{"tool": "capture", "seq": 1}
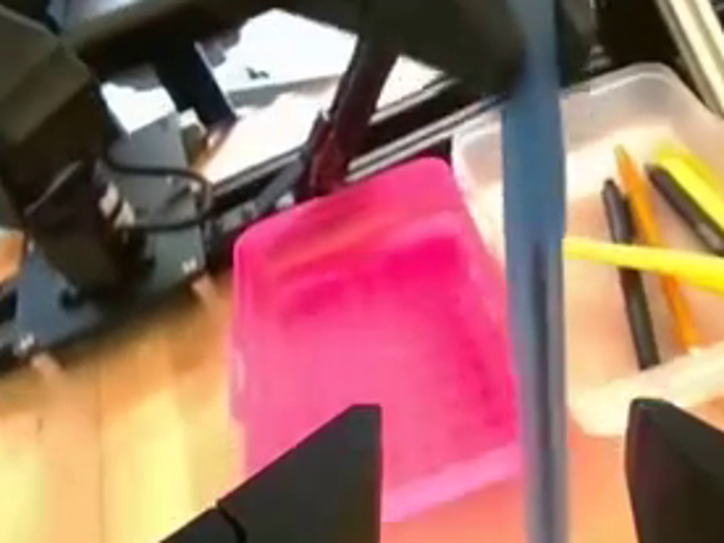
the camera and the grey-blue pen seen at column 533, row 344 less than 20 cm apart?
Yes.
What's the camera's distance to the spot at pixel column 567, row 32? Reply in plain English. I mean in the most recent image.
The depth is 13.7 cm.
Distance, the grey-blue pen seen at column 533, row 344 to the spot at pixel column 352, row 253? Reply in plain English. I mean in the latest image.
About 35.2 cm, straight-line.
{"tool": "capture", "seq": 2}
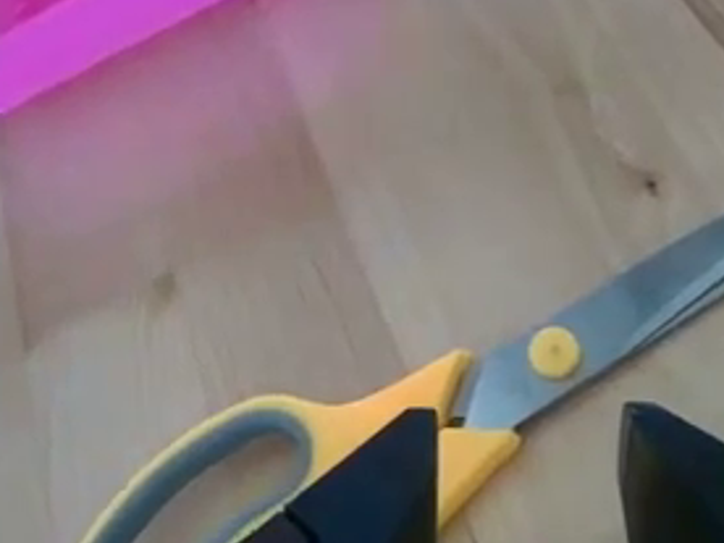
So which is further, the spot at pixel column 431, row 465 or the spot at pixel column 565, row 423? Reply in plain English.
Looks like the spot at pixel column 565, row 423.
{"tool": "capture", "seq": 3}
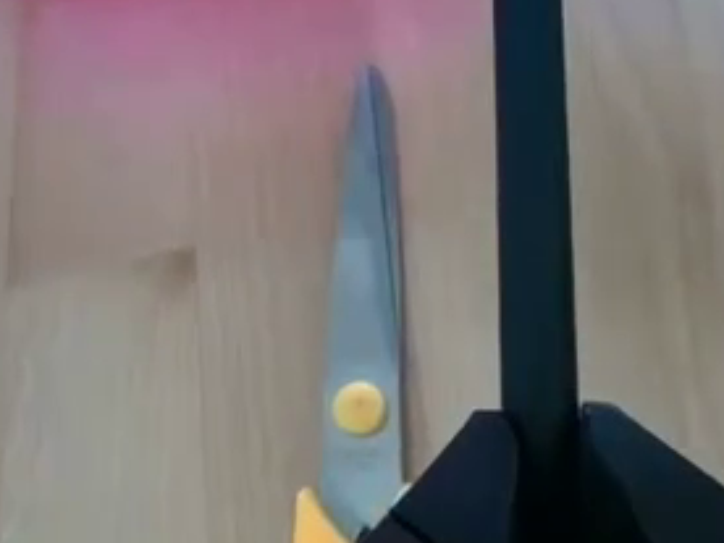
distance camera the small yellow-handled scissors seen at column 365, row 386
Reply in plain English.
Around 17.1 cm.
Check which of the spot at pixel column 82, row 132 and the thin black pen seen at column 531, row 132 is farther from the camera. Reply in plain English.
The farther one is the spot at pixel column 82, row 132.
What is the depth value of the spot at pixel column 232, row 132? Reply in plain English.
Estimated at 20.6 cm.
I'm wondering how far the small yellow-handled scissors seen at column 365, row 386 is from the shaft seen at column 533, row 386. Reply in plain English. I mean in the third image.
Just about 7.4 cm.
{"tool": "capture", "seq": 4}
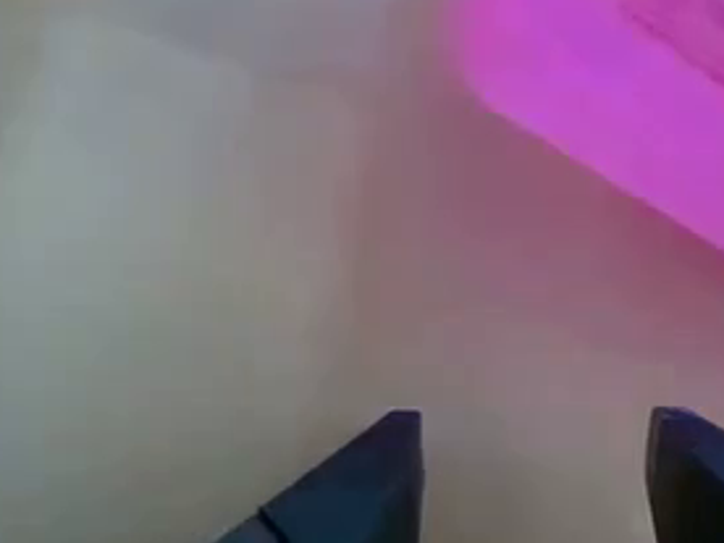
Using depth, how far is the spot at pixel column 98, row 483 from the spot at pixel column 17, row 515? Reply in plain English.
Close to 0.9 cm.
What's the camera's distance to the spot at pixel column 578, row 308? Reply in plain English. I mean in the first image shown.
41.4 cm, roughly.
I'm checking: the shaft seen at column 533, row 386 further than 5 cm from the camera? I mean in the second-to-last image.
Yes.
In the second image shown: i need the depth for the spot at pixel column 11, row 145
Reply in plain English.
About 27.1 cm.
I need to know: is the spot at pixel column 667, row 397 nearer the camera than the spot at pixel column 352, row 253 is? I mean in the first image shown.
Yes.
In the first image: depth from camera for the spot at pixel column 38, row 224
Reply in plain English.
I'd estimate 49.6 cm.
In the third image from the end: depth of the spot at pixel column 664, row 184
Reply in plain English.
Roughly 17.9 cm from the viewpoint.
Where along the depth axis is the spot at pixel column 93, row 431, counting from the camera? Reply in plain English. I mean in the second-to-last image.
Looks like 18.5 cm.
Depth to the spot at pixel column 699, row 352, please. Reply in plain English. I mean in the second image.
I'd estimate 16.1 cm.
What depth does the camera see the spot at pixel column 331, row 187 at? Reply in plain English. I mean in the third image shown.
Roughly 19.4 cm.
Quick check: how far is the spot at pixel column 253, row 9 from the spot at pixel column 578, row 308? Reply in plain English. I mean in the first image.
I get 27.6 cm.
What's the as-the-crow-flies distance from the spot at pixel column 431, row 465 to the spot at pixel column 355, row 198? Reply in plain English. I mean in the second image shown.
~12.7 cm
